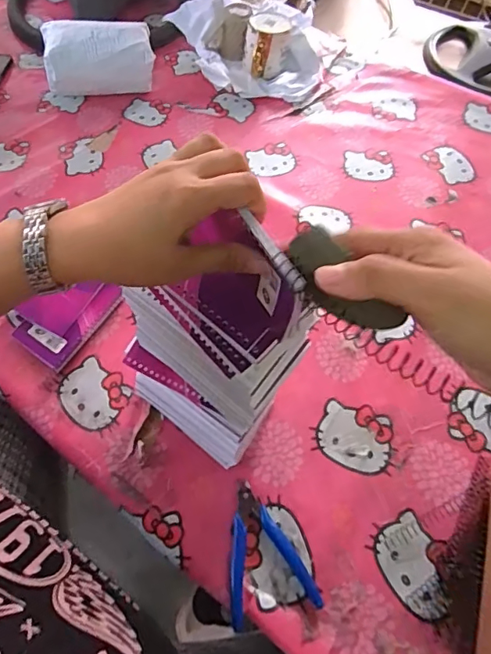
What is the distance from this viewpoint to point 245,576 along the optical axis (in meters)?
0.537

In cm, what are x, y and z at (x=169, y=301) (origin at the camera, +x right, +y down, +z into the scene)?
(-6.3, -2.2, 39.4)

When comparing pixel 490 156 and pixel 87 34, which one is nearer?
pixel 87 34

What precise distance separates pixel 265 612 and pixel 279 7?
0.985m

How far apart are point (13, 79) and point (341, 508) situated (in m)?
0.857

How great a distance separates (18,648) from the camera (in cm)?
23.9

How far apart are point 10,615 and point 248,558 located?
325 millimetres

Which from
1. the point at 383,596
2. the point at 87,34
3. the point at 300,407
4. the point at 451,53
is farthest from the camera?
the point at 451,53

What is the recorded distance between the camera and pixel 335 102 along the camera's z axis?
2.848ft

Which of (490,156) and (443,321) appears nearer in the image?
(443,321)

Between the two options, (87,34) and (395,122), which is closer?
(87,34)

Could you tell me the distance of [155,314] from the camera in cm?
39.9

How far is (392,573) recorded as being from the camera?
0.560m

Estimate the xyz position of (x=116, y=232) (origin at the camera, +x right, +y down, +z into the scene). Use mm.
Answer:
(-78, -57, 284)

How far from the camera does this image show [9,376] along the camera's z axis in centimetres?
58.4

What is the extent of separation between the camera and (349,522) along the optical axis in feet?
1.876

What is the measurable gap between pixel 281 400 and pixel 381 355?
0.461ft

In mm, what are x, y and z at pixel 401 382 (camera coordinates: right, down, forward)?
(179, 58, 648)

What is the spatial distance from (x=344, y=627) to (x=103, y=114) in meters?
0.761

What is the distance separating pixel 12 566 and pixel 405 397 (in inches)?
18.82

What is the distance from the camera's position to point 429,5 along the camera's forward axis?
5.139ft

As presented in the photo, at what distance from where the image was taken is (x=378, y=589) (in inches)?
21.76

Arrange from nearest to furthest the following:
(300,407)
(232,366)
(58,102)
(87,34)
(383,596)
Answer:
(232,366)
(383,596)
(300,407)
(87,34)
(58,102)
